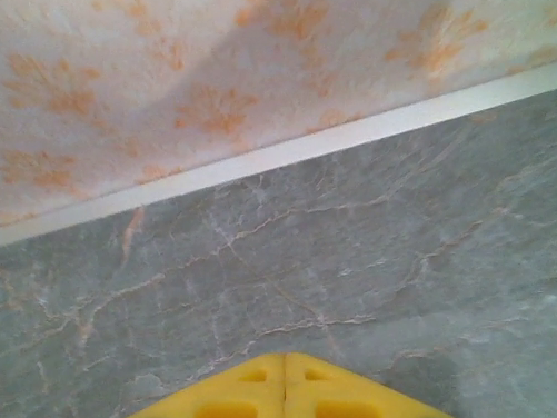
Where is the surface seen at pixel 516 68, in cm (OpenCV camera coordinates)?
(15.1, -9.0, 27.2)

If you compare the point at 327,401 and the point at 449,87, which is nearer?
the point at 327,401

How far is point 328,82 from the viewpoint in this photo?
277mm

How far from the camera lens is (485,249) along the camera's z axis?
9.45 inches

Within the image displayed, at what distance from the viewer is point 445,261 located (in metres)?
0.244

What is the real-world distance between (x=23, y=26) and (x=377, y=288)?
0.750ft

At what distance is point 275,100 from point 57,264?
20.4 cm

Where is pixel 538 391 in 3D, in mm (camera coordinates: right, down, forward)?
(128, 90, 209)

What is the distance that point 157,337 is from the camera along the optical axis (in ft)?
0.926

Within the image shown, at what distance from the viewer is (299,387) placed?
7.5 centimetres

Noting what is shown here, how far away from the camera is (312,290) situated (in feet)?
0.859

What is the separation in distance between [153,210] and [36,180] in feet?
0.313

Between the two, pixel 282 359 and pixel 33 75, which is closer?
pixel 282 359

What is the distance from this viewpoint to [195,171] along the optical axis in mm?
320

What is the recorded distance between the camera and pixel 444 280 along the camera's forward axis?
0.241 m

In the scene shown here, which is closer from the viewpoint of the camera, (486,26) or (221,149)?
(486,26)

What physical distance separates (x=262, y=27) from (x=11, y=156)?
0.198 m
